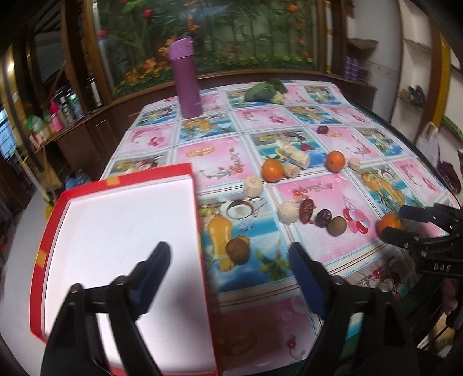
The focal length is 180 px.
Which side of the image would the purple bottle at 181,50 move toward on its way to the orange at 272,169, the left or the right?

Right.

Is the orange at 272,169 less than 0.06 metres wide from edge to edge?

Yes.

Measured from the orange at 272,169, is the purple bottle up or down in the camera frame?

Up.

